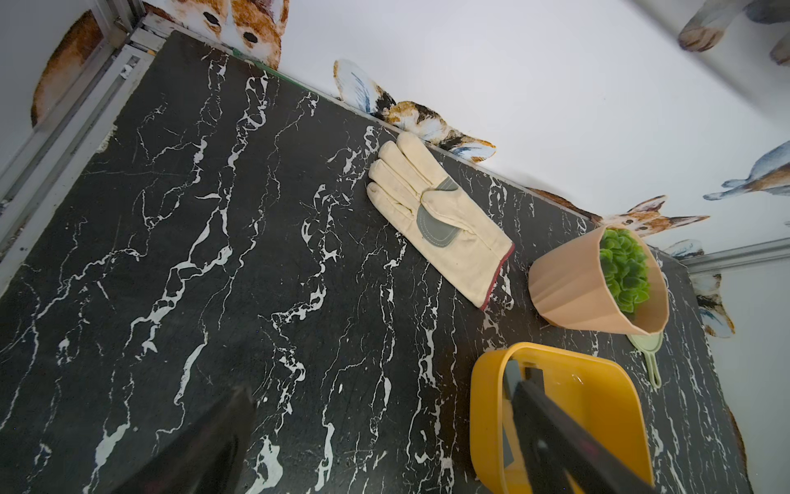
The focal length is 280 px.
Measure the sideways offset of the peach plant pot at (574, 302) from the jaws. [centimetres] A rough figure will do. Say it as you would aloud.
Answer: Right: twenty-five centimetres.
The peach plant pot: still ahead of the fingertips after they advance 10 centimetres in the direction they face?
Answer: Yes.
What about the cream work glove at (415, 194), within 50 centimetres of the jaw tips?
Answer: Yes.
